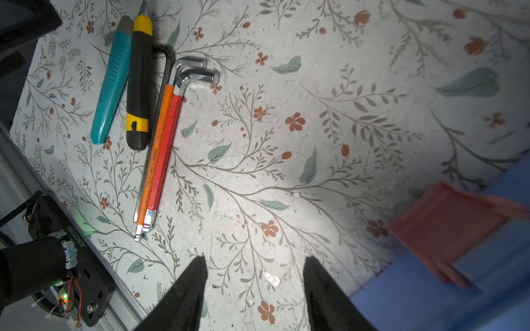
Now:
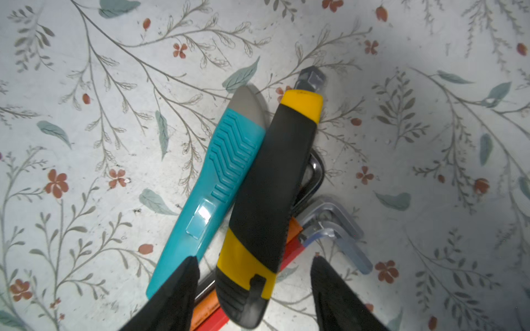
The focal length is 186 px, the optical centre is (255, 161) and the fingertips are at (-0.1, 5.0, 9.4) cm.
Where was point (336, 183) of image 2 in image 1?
[243, 74]
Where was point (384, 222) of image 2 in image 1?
[284, 86]
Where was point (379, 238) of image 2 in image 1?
[283, 100]
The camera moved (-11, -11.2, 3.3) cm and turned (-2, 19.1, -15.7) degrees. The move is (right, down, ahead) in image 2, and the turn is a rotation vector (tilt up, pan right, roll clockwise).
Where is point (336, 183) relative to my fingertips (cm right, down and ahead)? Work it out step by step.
Match in image 1: (243, 74)
Lens distortion: small
With the camera's turn undone = (243, 74) rotated by (2, -19.1, 15.7) degrees = (205, 52)
Shift in x = 205 − 336 = -131 px
Pixels from centre = 205 − 255 = -50 px
Depth = (focal length × move right − pixels from centre × move ahead) / shift = (186 × (-11) − (-50) × 3.3) / (-131) = (-2046 − (-165)) / (-131) = -1881 / (-131) = 14.4 cm
Right of the camera = (x − centre x) × depth / focal length = (336 − 255) × 14.4 / 186 = 6.3 cm
Down from the camera = (y − centre y) × depth / focal length = (183 − 161) × 14.4 / 186 = 1.7 cm
From the fingertips = (right, down, depth) − fingertips = (6.3, 1.7, 14.4) − (-0.1, 5.0, 9.4) = (6.4, -3.3, 5.0) cm
Would closing now pinch that exact spot? no
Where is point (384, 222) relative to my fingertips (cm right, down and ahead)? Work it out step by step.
Match in image 1: (284, 86)
Lens distortion: small
With the camera's turn undone = (284, 86) rotated by (2, -19.1, 15.7) degrees = (242, 82)
Shift in x = 242 − 384 = -142 px
Pixels from centre = 242 − 255 = -13 px
Depth = (focal length × move right − pixels from centre × move ahead) / shift = (186 × (-11) − (-13) × 3.3) / (-142) = (-2046 − (-42.9)) / (-142) = -2003.1 / (-142) = 14.1 cm
Right of the camera ≈ 9.8 cm
Down from the camera ≈ 4.4 cm
From the fingertips = (right, down, depth) − fingertips = (9.8, 4.4, 14.1) − (-0.1, 5.0, 9.4) = (9.9, -0.6, 4.7) cm
Would closing now pinch that exact spot? no
